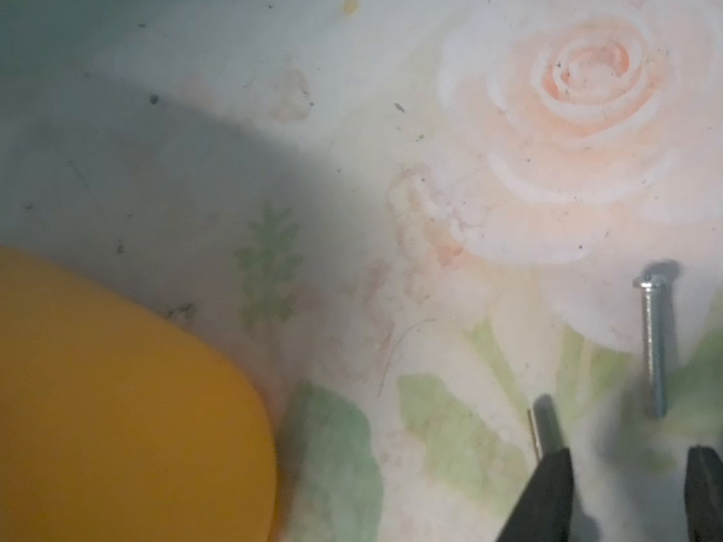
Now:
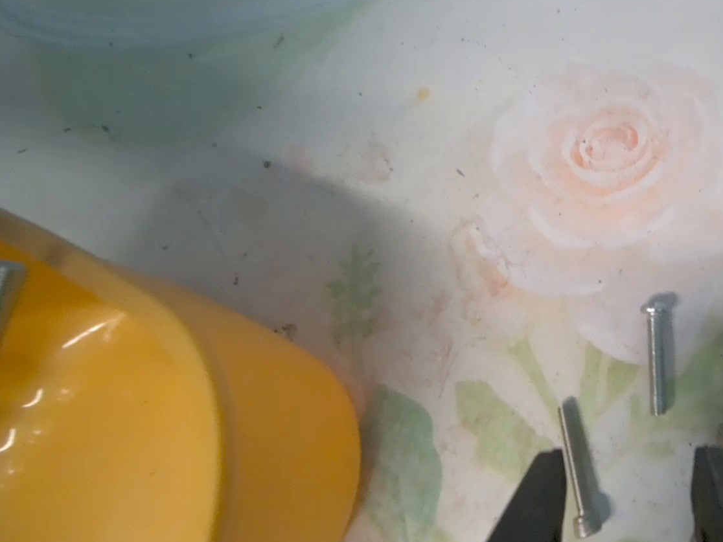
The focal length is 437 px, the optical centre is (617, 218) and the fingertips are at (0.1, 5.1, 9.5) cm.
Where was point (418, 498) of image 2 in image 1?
[355, 521]
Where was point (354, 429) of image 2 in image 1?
[268, 435]
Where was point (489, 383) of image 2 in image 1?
[441, 376]
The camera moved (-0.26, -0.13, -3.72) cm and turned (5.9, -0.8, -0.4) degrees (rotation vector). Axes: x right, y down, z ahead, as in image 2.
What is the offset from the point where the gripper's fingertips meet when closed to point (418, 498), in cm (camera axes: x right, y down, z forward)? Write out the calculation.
In image 1: (355, 521)
Lens distortion: small
With the camera's turn undone = (355, 521) rotated by (-5.9, 0.8, 0.4) degrees = (340, 588)
Disparity in y = 588 - 498 = 90 px
Pixels from centre = 588 - 218 = 370 px
Depth = (focal length * move down - pixels from centre * move ahead) / disparity = (437 * (-0.13) - 370 * (-3.72)) / 90 = (-56.81 - (-1376.4)) / 90 = 1319.59 / 90 = 14.7 cm
Right of the camera ≈ -6.7 cm
Down from the camera ≈ 8.8 cm
From the fingertips = (right, down, depth) - fingertips = (-6.7, 8.8, 14.7) - (0.1, 5.1, 9.5) = (-6.8, 3.7, 5.2) cm
Would closing now pinch that exact spot? no
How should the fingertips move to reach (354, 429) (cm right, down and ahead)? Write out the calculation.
In image 1: (268, 435)
Lens distortion: small
With the camera's turn undone = (268, 435) rotated by (-5.9, 0.8, 0.4) degrees = (256, 489)
Disparity in x = 256 - 354 = -98 px
Pixels from centre = 256 - 617 = -361 px
Depth = (focal length * move right - pixels from centre * move ahead) / disparity = (437 * (-0.26) - (-361) * (-3.72)) / (-98) = (-113.62 - 1342.92) / (-98) = -1456.54 / (-98) = 14.9 cm
Right of the camera ≈ -9.0 cm
Down from the camera ≈ 6.7 cm
From the fingertips = (right, down, depth) - fingertips = (-9.0, 6.7, 14.9) - (0.1, 5.1, 9.5) = (-9.1, 1.6, 5.4) cm
Would closing now pinch that exact spot? no
